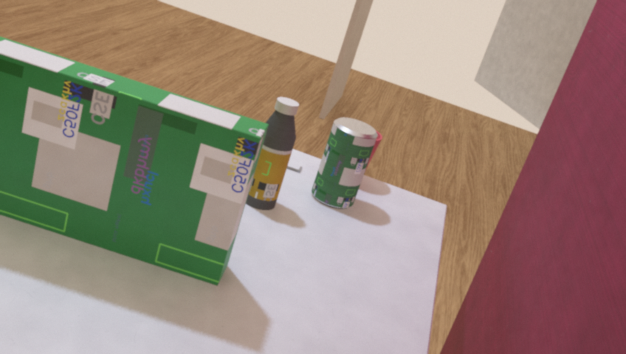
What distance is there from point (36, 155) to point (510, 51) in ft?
18.761

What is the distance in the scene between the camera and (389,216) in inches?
44.29

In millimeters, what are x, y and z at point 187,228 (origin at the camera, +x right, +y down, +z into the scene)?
(-134, 56, 796)

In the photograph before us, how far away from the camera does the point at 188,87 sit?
13.495ft

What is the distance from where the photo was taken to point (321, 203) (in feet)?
3.590

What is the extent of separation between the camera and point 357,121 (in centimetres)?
109.4

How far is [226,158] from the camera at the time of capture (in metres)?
0.761

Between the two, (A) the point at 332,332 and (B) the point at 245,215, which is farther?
(B) the point at 245,215

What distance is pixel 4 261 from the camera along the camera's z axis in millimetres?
745

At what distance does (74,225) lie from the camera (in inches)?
31.93

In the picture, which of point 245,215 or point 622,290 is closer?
point 622,290

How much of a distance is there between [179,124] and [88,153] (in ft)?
0.344

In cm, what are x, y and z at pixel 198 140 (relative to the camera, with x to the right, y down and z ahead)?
(-11.7, -3.7, 75.8)

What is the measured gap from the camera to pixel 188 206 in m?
0.786

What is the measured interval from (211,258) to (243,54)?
436.4 centimetres

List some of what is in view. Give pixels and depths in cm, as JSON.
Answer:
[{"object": "bottle", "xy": [274, 155], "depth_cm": 98.6}]

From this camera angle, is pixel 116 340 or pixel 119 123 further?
pixel 119 123

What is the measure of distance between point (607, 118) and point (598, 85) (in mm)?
108
